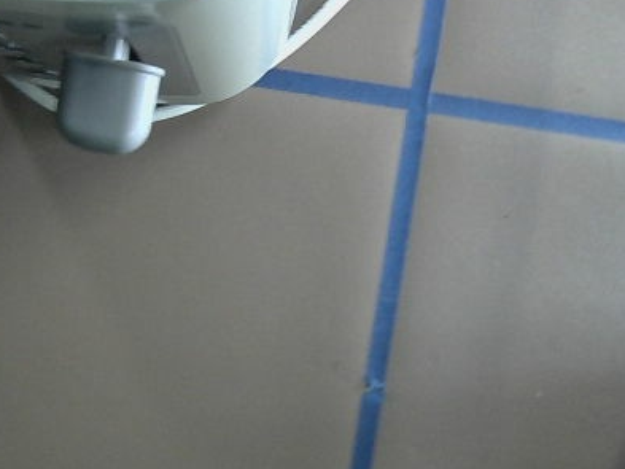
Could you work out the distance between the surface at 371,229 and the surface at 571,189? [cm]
9.6
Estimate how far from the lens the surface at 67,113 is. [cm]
20.3
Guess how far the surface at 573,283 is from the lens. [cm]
35.7
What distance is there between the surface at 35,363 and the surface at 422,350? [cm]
18.0
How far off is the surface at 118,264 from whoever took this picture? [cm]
33.9
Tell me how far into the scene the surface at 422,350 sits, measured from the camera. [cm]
35.1
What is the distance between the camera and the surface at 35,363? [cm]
33.6
